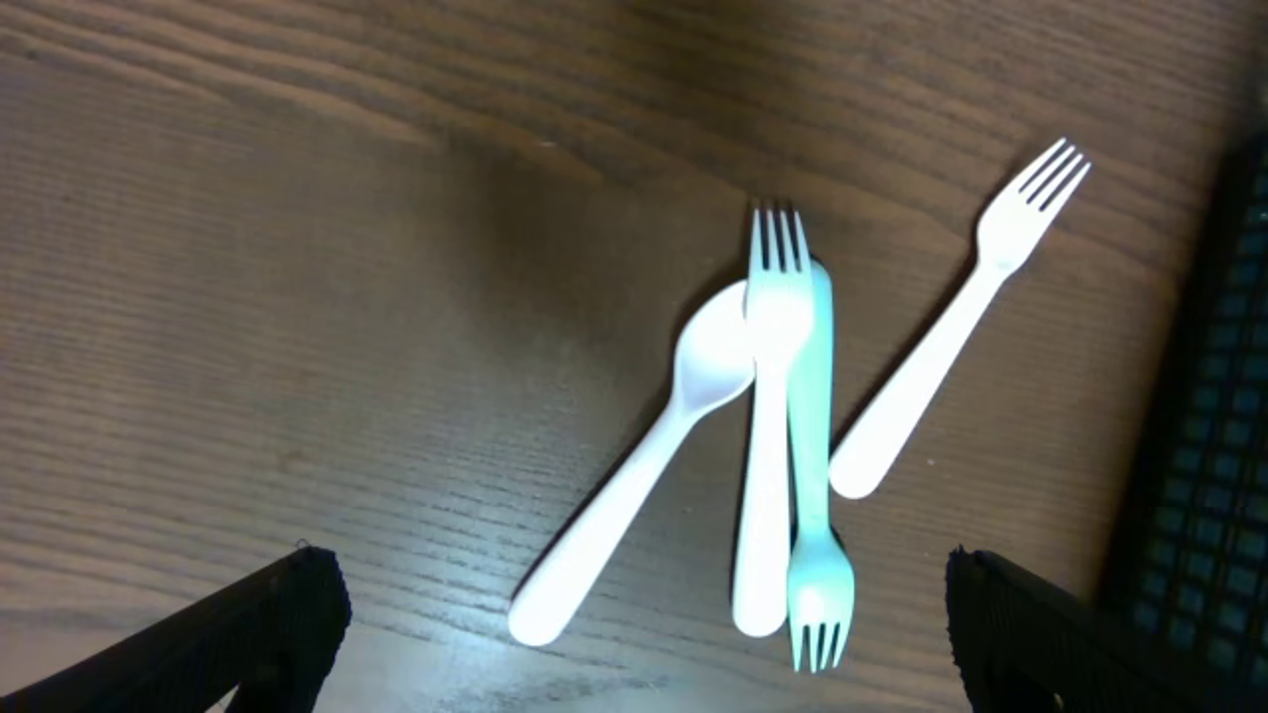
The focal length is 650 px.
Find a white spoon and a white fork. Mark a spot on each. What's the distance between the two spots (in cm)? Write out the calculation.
White spoon: at (716, 355), depth ≈ 23.8 cm
White fork: at (1023, 208), depth ≈ 25.4 cm
Gap across the image ≈ 13.7 cm
Depth gap = 25.4 - 23.8 = 1.6 cm
Straight-line distance = √(gap across the image² + depth gap²) = √(13.7² + 1.6²) = 13.8 cm
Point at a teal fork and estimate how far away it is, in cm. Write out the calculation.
Location: (821, 573)
Opposite edges: (808, 342), (825, 668)
Size in pixels = √((825 - 808)² + (668 - 342)²) = 326 px
True size ≈ 12.8 cm
Distance = focal length × true size / size in pixels = 650 × 12.8 / 326 = 25.5 cm
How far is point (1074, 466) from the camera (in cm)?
26.3
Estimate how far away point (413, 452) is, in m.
0.236
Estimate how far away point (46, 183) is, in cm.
22.1
